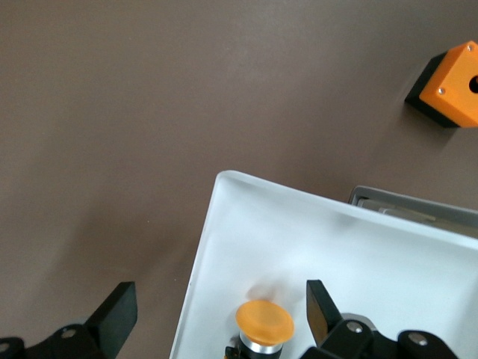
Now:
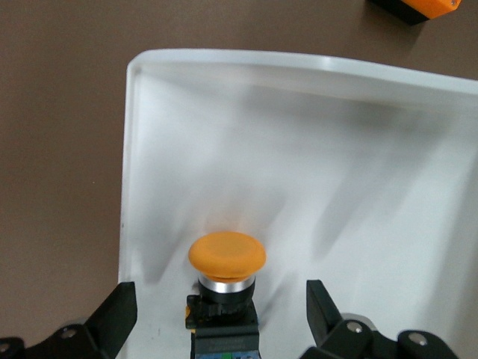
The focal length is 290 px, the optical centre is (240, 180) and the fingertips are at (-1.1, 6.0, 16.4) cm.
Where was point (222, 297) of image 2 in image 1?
[256, 355]
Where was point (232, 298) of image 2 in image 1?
[264, 357]
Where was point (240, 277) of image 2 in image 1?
[271, 343]
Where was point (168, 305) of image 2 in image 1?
[209, 351]
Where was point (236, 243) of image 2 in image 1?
[273, 314]
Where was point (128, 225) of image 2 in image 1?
[194, 283]
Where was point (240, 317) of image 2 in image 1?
out of view
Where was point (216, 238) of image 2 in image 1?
[258, 304]
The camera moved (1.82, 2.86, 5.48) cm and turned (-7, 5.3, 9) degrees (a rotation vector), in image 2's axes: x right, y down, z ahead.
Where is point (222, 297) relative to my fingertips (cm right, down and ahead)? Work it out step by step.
Same point in image 1: (256, 355)
Lens distortion: small
With the camera's turn undone = (256, 355) rotated by (7, -5.3, -9) degrees = (252, 307)
Disparity in x = 252 - 222 = 30 px
Pixels from centre = 252 - 240 = 12 px
Depth = (focal length · move right - pixels from centre · move ahead) / disparity = (290 · 1.82 - 12 · 5.48) / 30 = (527.8 - 65.76) / 30 = 462.04 / 30 = 15.4 cm
Right of the camera = (x - centre x) · depth / focal length = (222 - 240) · 15.4 / 290 = -1.0 cm
Down from the camera = (y - centre y) · depth / focal length = (297 - 180) · 15.4 / 290 = 6.2 cm
Offset = (right, down, depth) - fingertips = (-1.0, 6.2, 15.4) - (-1.1, 6.0, 16.4) = (0.1, 0.2, -1.0) cm
Would closing now pinch that exact spot? yes
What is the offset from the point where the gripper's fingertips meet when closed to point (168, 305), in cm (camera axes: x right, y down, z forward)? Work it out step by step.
Same point in image 1: (209, 351)
Lens distortion: small
With the camera's turn undone = (209, 351) rotated by (7, -5.3, -9) degrees = (208, 312)
Disparity in x = 208 - 168 = 40 px
Pixels from centre = 208 - 240 = -32 px
Depth = (focal length · move right - pixels from centre · move ahead) / disparity = (290 · 1.82 - (-32) · 5.48) / 40 = (527.8 - (-175.36)) / 40 = 703.16 / 40 = 17.6 cm
Right of the camera = (x - centre x) · depth / focal length = (168 - 240) · 17.6 / 290 = -4.4 cm
Down from the camera = (y - centre y) · depth / focal length = (305 - 180) · 17.6 / 290 = 7.6 cm
Offset = (right, down, depth) - fingertips = (-4.4, 7.6, 17.6) - (-1.1, 6.0, 16.4) = (-3.3, 1.6, 1.2) cm
Would closing now pinch that exact spot? maybe
